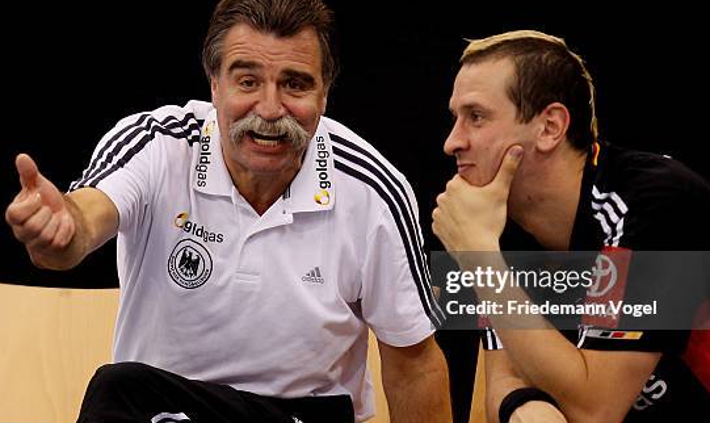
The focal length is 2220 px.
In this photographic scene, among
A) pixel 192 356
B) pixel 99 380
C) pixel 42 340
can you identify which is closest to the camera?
pixel 99 380

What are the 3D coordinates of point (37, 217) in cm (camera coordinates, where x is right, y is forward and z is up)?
(-50, 347, -1)

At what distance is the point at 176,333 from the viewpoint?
4.41 meters

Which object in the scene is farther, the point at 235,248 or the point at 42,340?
the point at 42,340

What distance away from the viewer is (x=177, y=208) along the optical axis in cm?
441

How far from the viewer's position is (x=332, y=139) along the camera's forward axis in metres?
4.64

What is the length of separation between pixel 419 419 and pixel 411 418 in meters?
0.02

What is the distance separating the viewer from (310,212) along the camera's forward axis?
4.43m

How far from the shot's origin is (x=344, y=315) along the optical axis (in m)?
4.43

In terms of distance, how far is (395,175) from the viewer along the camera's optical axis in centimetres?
459

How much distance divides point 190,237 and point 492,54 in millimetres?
713

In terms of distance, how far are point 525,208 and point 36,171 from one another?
1098 millimetres

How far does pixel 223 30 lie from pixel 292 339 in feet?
2.07

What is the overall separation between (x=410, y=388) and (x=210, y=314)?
1.63 feet

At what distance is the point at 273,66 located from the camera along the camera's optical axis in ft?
14.1

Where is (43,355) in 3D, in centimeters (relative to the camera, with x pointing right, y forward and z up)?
(-72, 518, -33)

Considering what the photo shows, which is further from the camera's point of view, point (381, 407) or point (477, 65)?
point (381, 407)

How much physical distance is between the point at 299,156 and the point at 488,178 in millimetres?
514

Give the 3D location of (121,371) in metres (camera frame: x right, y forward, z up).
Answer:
(-0.39, 3.75, -0.27)

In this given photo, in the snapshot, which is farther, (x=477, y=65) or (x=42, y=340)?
(x=42, y=340)

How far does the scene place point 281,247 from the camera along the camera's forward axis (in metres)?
4.39

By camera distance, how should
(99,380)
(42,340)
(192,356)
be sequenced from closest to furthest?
(99,380), (192,356), (42,340)

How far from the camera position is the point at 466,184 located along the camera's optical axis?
4.03 meters
